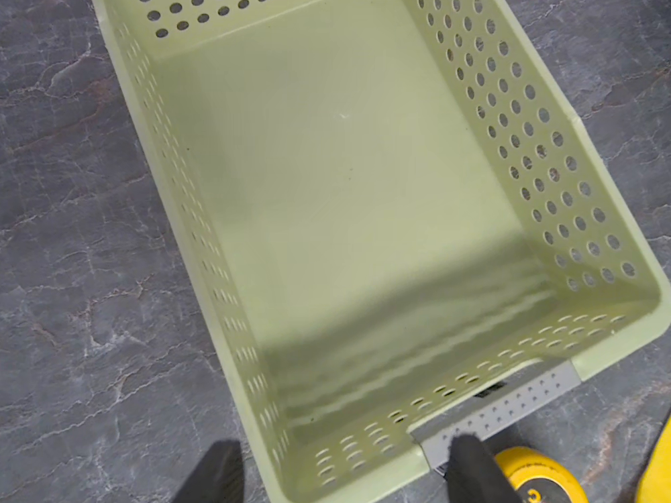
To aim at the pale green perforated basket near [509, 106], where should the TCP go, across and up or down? right 10.9 centimeters, up 1.6 centimeters
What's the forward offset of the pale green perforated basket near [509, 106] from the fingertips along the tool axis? 21.5 centimeters
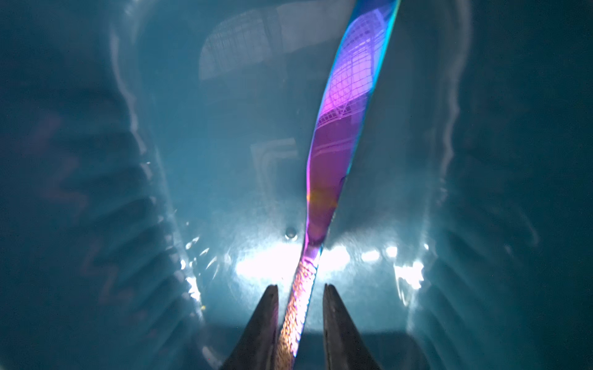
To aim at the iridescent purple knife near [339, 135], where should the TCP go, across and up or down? right 1.6 centimeters, up 6.5 centimeters
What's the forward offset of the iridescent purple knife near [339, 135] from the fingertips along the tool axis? 1.6 centimeters
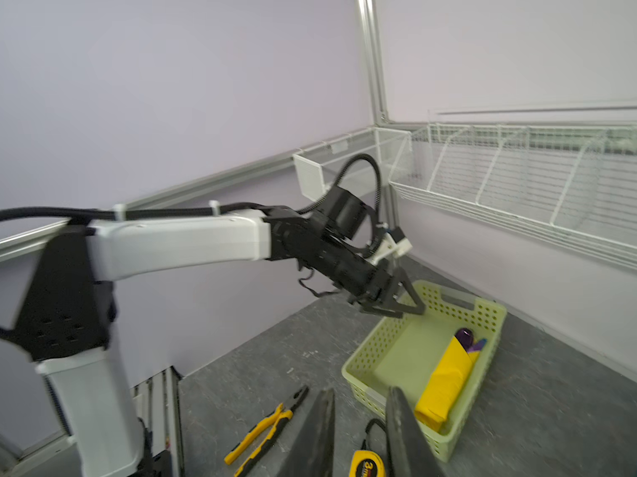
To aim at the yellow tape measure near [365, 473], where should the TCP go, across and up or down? right 1.3 centimeters, down 39.9 centimeters
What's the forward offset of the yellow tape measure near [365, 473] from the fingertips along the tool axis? 17.3 centimeters
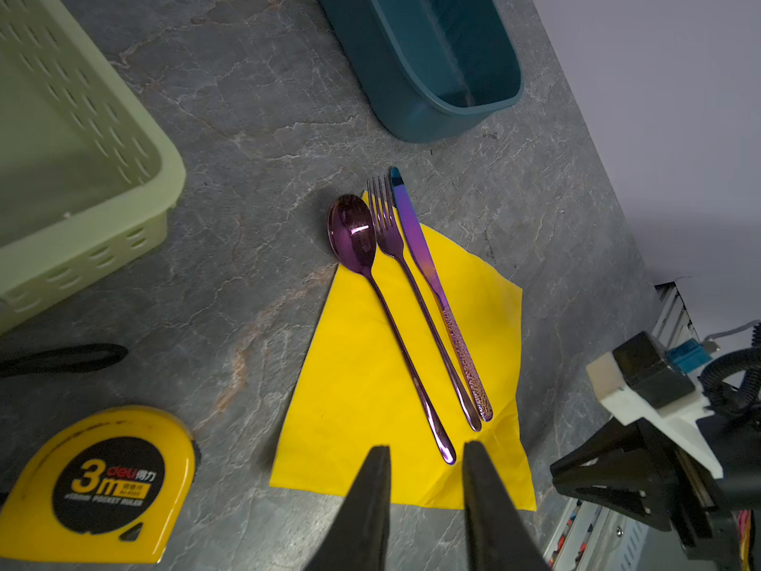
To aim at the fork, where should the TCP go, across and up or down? left 2.5 centimeters, up 0.9 centimeters
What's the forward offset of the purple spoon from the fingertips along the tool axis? 15.9 centimeters
